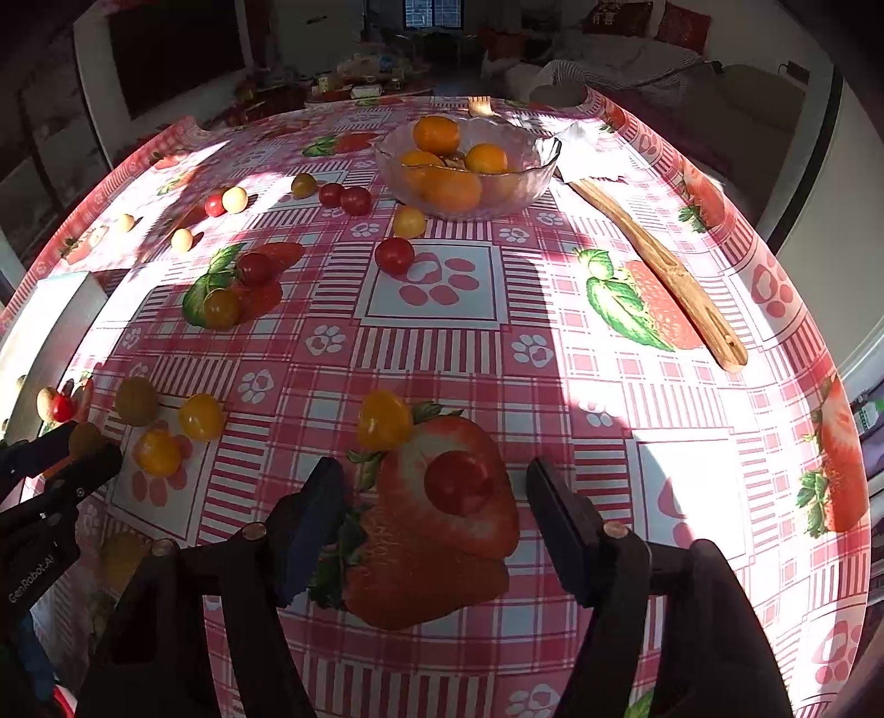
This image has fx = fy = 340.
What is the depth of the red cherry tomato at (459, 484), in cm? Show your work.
Actual span ≈ 2.1 cm
Endpoints: (436, 457), (479, 508)
Span in pixels = √((479 - 436)² + (508 - 457)²) = 67 px
Distance = focal length × actual span / span in pixels = 340 × 2.1 / 67 = 10.7 cm
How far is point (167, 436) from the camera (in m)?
0.113
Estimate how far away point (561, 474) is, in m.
0.121
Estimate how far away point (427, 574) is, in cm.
10.2
